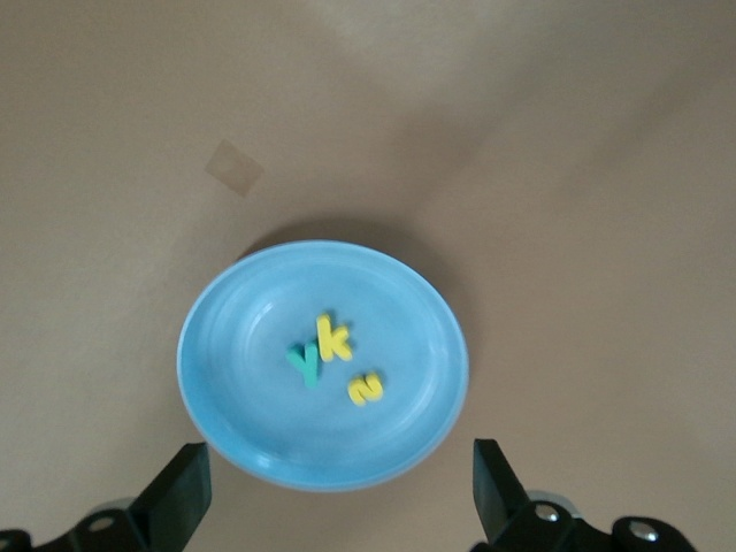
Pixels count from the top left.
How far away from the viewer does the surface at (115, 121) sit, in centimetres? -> about 26.5 centimetres
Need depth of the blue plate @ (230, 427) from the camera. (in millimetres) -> about 325 millimetres
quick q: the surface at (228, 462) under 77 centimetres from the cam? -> yes
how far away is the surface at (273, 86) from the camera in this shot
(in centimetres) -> about 26.1 centimetres
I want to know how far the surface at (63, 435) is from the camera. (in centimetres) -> about 34.4 centimetres
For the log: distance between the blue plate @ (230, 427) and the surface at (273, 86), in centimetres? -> about 23.5 centimetres
